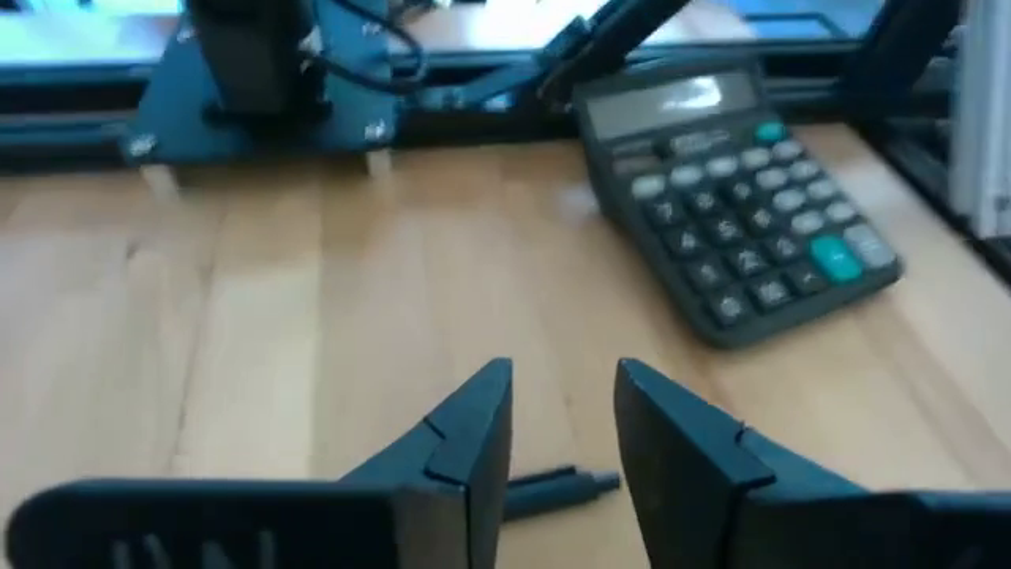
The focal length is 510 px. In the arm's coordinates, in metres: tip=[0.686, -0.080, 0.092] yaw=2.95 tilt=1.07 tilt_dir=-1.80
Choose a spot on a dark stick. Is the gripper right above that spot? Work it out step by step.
Dark stick: at (552, 484)
Where the gripper would land: (525, 502)
Gap right in the picture ≈ 0.009 m
Gap up in the picture ≈ 0.007 m
Picture right, in the arm's axes = (cos(yaw), sin(yaw)) = (cos(2.95), sin(2.95)) = (-0.982, 0.190)
Picture up, in the arm's axes = (-sin(yaw), cos(yaw)) = (-0.190, -0.982)
Move = gap right * picture right + gap up * picture up = 0.009 * (-0.982, 0.190) + 0.007 * (-0.190, -0.982) = (-0.010, -0.005) m
New position = tip + move = (0.686, -0.080) + (-0.010, -0.005) = (0.676, -0.085) m
Distance to move = sqrt((-0.010)^2 + (-0.005)^2) = 0.011 m
Lined up (within 0.02 m)? 0.011 < 0.02, so yes
